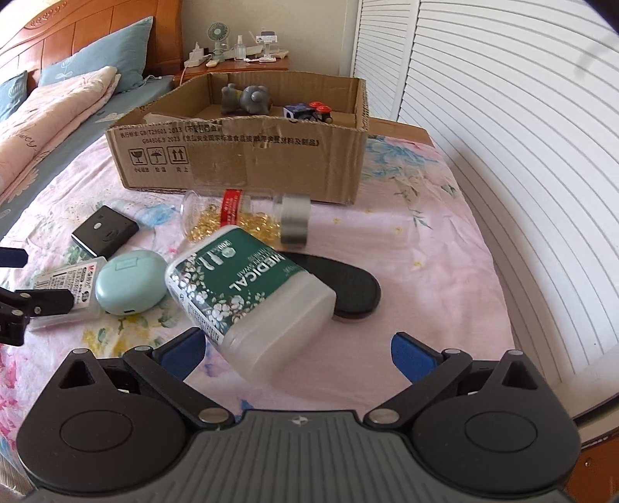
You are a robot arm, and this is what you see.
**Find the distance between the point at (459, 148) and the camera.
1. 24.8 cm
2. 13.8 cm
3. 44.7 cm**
3. 44.7 cm

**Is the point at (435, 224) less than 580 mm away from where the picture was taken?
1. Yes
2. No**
1. Yes

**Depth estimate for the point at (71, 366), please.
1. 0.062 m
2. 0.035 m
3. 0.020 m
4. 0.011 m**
1. 0.062 m

